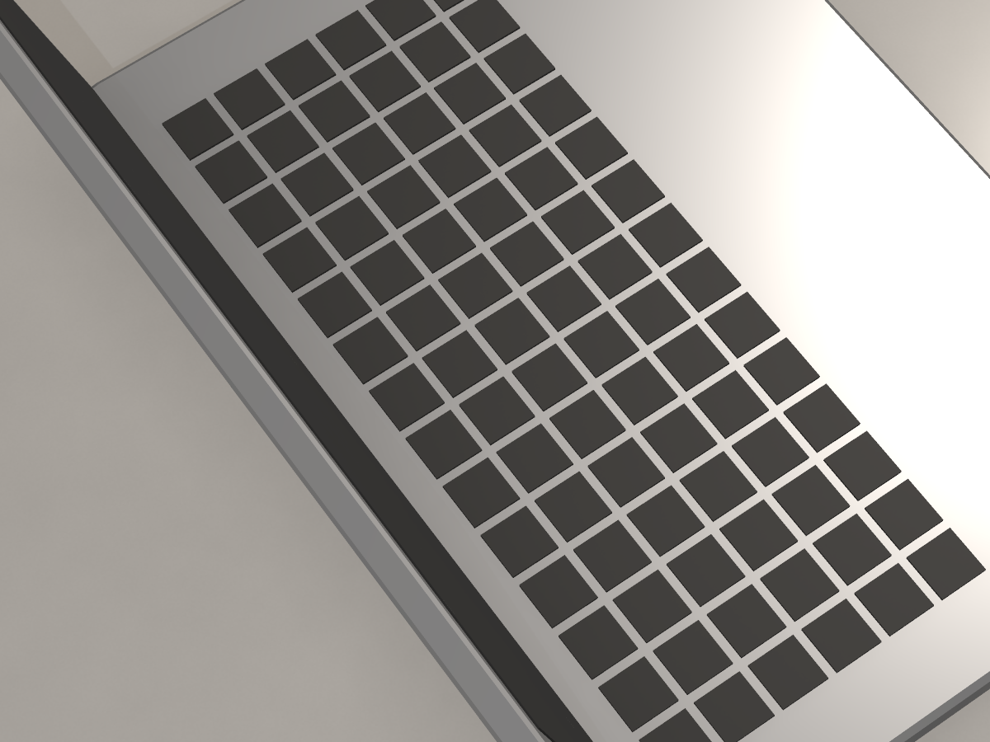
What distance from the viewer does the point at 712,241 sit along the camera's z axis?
86.3 cm

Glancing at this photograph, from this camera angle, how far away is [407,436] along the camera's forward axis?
0.832 metres

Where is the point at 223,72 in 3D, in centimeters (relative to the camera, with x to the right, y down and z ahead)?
(-8.5, -9.3, 89.2)

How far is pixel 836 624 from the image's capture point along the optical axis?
0.804 metres

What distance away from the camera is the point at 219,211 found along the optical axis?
2.849 feet

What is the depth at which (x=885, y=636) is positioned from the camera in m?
0.803

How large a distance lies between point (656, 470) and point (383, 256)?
0.108 m

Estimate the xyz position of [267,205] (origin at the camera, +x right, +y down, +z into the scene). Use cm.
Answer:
(-6.9, -5.0, 86.8)

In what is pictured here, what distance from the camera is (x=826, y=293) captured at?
0.854 m

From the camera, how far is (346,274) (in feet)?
2.816

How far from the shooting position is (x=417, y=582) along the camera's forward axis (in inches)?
24.04

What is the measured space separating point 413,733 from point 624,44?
0.765 feet

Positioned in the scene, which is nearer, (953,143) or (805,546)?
(805,546)

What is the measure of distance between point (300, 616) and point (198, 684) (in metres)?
0.035

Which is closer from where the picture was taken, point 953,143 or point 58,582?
point 58,582

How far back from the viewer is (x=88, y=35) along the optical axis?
913mm

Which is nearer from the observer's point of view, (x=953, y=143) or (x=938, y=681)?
(x=938, y=681)

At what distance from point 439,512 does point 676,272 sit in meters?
0.106

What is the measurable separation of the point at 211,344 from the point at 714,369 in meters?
0.240

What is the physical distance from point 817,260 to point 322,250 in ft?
0.490

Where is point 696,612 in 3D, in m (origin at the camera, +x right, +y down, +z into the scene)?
(0.057, 0.068, 0.807)
